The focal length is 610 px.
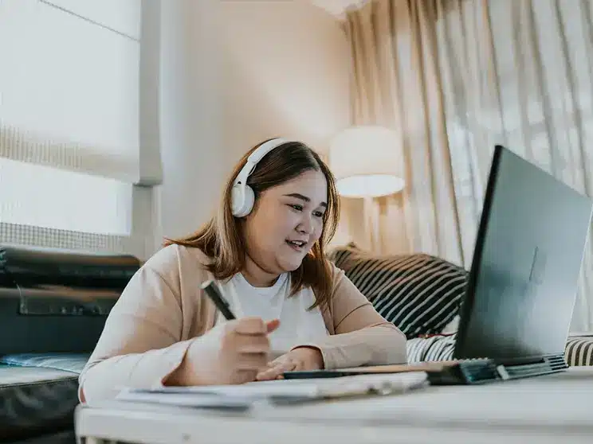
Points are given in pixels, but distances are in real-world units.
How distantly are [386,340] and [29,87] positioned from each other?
1749 millimetres

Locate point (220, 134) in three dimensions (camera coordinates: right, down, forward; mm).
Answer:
(-345, -396, 2766)

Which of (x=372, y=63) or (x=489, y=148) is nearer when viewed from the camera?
(x=489, y=148)

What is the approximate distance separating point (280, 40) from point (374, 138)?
816 millimetres

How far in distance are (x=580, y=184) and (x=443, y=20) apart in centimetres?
107

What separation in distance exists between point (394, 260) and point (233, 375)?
1650 mm

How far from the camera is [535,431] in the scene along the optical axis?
0.32 metres

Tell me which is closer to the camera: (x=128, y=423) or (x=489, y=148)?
(x=128, y=423)

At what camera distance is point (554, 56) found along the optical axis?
8.63ft

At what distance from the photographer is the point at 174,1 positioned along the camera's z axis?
2725mm

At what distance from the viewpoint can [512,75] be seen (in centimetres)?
275

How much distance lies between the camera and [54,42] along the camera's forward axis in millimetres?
2293

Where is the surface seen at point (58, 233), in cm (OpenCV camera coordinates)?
(-87, 4, 224)

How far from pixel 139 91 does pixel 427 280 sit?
140cm

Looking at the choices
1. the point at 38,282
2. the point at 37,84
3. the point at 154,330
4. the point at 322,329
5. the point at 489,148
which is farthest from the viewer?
the point at 489,148

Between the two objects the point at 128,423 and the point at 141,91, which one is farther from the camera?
the point at 141,91

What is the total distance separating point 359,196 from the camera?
2.98 metres

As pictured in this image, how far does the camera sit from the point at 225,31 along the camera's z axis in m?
2.88

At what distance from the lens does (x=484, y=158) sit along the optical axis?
279 centimetres

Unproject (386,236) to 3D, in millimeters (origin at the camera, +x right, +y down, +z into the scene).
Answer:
(460, 76, 3129)

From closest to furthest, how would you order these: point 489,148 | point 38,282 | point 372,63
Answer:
point 38,282
point 489,148
point 372,63

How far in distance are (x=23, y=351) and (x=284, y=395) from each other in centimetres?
164

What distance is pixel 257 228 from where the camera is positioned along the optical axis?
3.88 ft
